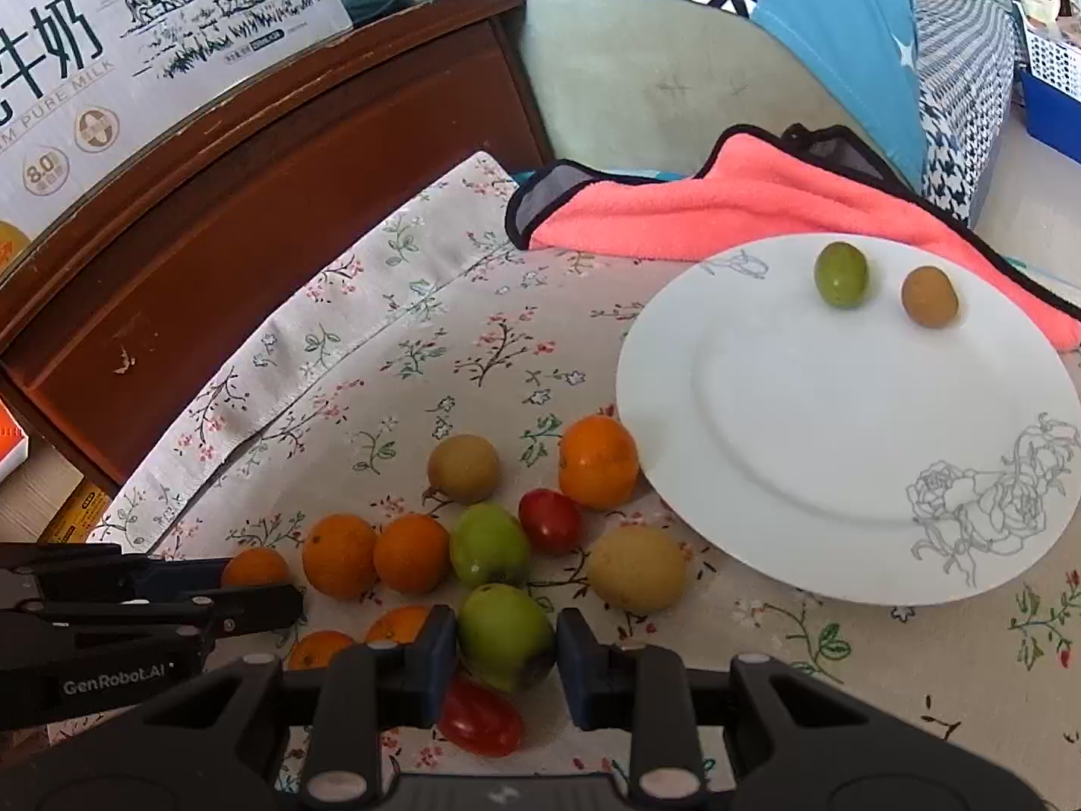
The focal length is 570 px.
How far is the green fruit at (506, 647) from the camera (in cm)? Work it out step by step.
Physical size ~ 2.7 cm
Opposite edges: (506, 585), (506, 692)
Size in pixels = 692 - 585 = 107 px
Depth = focal length * physical size / size in pixels = 570 * 2.7 / 107 = 14.4 cm
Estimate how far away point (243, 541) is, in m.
0.264
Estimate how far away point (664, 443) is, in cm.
19.9
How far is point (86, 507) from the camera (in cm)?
42.2
